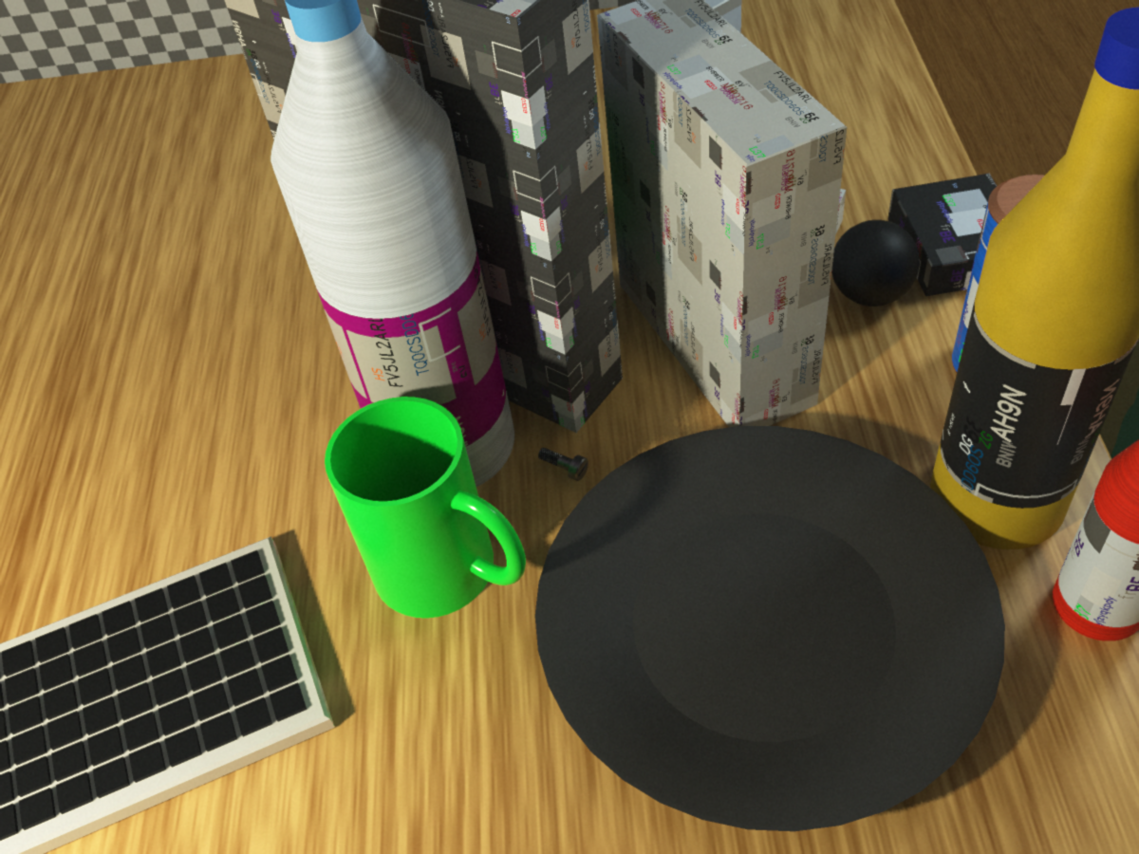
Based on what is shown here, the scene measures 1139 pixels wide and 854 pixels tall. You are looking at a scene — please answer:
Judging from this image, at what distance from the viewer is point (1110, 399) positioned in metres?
0.559

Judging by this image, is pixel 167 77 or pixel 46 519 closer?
pixel 46 519

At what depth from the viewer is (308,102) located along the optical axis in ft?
1.690

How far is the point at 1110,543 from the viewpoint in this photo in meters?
0.549

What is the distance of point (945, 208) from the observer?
78.6cm

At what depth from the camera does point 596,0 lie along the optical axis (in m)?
1.037

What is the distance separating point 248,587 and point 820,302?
0.364m

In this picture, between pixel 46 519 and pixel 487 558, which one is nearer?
pixel 487 558

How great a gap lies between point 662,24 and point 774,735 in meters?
0.387

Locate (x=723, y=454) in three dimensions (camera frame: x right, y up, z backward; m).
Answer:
(0.092, -0.016, -0.685)

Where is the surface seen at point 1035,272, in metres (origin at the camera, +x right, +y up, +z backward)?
(0.205, 0.068, -0.505)

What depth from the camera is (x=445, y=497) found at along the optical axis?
0.582 meters

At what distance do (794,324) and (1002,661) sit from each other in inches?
8.37

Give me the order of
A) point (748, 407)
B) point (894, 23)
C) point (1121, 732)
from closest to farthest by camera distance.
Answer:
point (1121, 732) < point (748, 407) < point (894, 23)

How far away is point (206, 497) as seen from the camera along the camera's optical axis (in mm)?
723

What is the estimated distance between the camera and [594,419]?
73.3cm

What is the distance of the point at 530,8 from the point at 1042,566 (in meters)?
0.404
